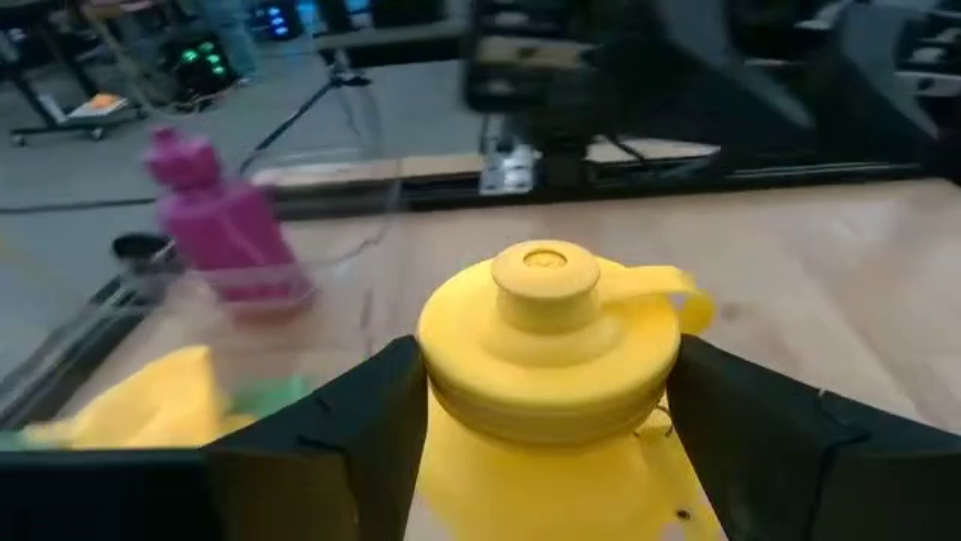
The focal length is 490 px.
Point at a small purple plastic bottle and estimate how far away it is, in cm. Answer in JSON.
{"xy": [218, 220], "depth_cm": 36.2}
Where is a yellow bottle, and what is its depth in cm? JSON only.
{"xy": [556, 465], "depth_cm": 10.0}
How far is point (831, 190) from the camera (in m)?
0.514
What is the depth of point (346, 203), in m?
0.584
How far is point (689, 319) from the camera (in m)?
0.111
